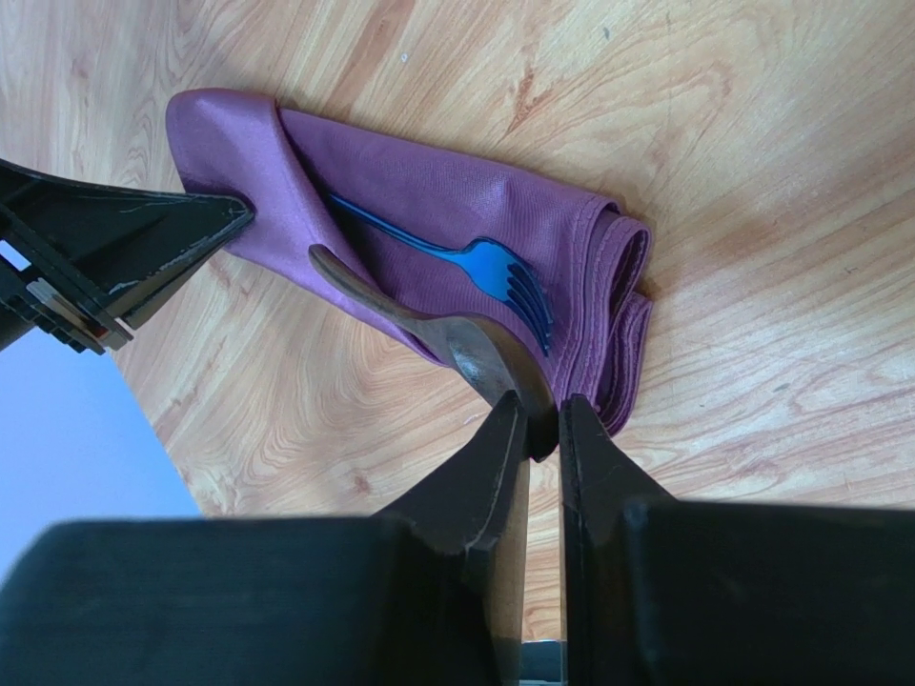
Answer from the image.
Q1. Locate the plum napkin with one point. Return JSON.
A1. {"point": [413, 187]}

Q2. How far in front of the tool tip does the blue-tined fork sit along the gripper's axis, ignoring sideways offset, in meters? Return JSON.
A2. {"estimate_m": 0.083}

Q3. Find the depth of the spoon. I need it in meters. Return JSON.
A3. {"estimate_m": 0.173}

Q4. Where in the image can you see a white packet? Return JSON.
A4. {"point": null}

